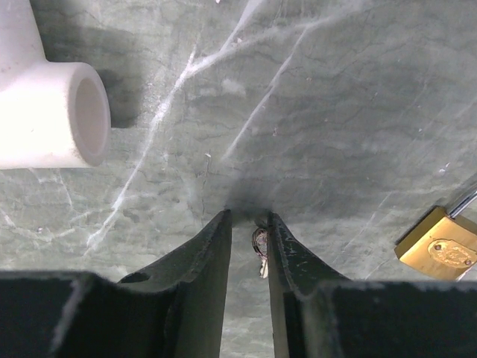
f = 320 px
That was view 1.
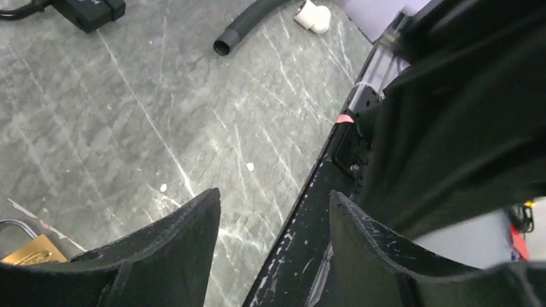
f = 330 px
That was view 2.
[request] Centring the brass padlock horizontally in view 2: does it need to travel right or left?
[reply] Right.
